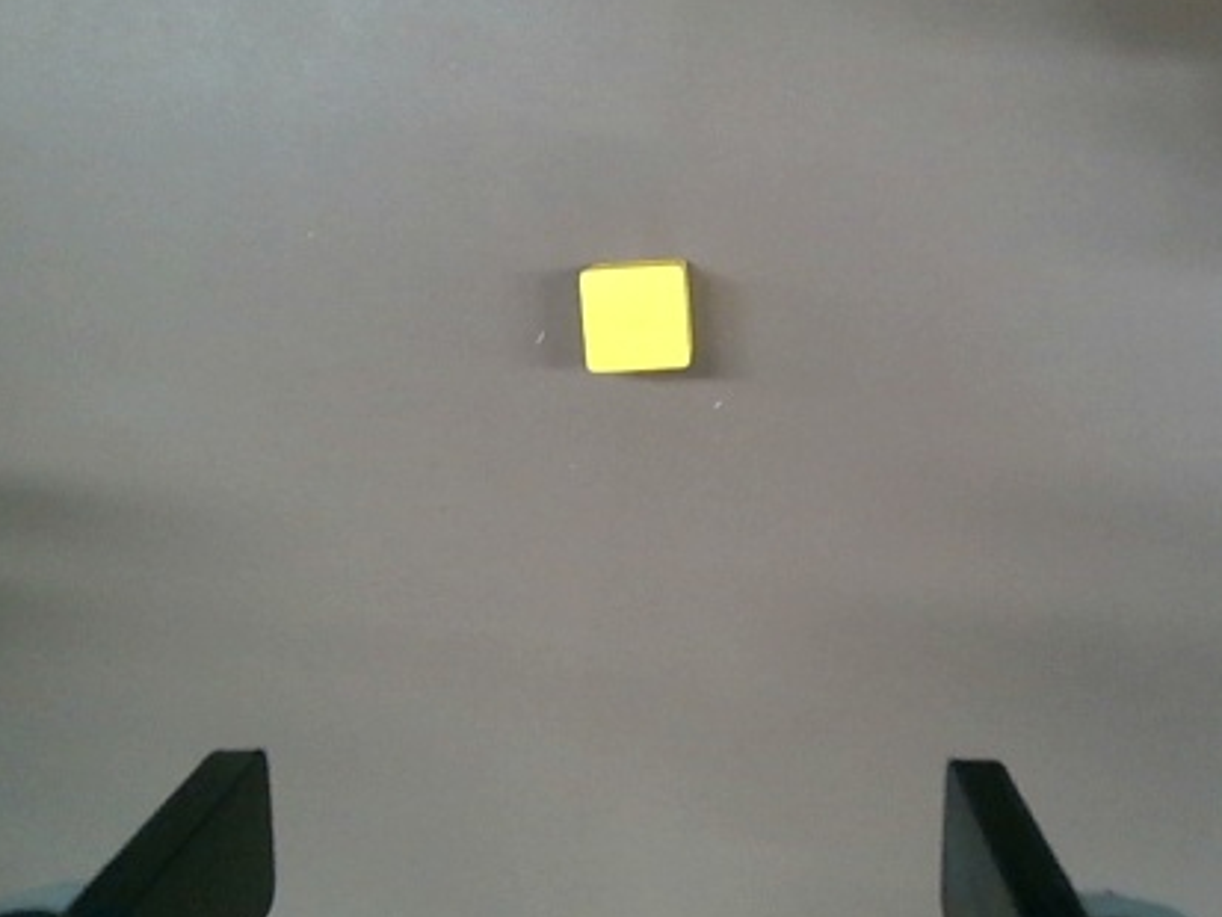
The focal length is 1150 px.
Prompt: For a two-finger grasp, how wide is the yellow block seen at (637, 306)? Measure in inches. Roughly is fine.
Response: Just about 2 inches.

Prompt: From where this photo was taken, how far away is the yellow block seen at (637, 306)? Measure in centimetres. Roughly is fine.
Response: That's 54 centimetres.

